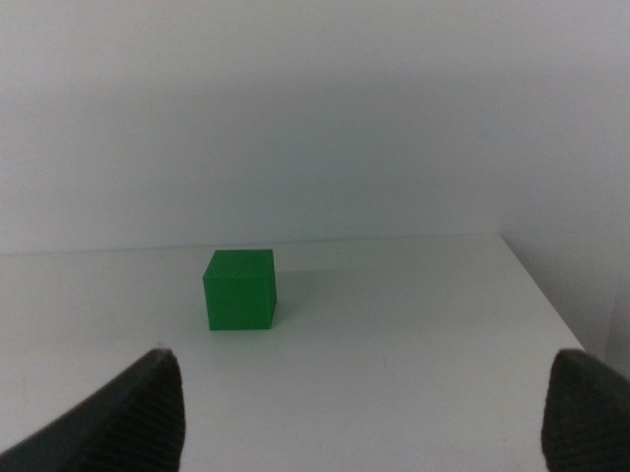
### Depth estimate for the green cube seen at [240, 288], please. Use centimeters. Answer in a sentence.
In camera coordinates, the green cube seen at [240, 288] has a depth of 48.1 cm.

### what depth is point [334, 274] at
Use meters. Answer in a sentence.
From where the picture was taken, point [334, 274] is about 0.591 m away.

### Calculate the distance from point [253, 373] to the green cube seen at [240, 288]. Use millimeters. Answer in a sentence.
The distance separating point [253, 373] and the green cube seen at [240, 288] is roughly 72 mm.

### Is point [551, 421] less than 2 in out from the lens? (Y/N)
N

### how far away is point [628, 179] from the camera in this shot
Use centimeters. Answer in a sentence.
In this image, the depth of point [628, 179] is roughly 65.6 cm.

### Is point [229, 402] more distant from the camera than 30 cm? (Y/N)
Y

